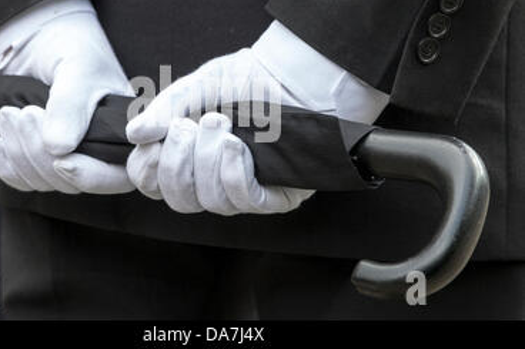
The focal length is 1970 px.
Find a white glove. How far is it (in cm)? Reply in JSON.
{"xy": [213, 144], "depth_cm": 126.6}
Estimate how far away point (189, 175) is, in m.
1.283
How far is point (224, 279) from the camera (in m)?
1.470
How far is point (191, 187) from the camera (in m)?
1.290
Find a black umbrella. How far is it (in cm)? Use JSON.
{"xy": [371, 148], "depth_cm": 122.7}
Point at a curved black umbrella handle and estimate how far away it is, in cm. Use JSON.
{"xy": [451, 188], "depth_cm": 120.2}
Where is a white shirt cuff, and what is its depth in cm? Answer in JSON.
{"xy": [317, 77], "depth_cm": 128.7}
